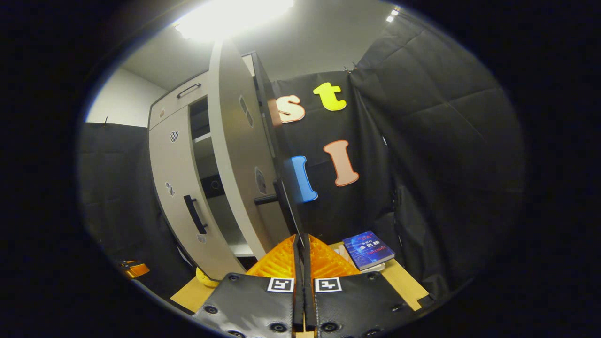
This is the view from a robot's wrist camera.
which farther the blue book at (368, 250) or point (222, 247): the blue book at (368, 250)
point (207, 220) depth from viewpoint: 381 mm
point (294, 112) distance to camera: 896 mm
point (334, 144) vs point (379, 268) depth delta: 463 mm
point (319, 90) distance from lens: 927 mm
lens-to-point (345, 149) distance: 928 mm
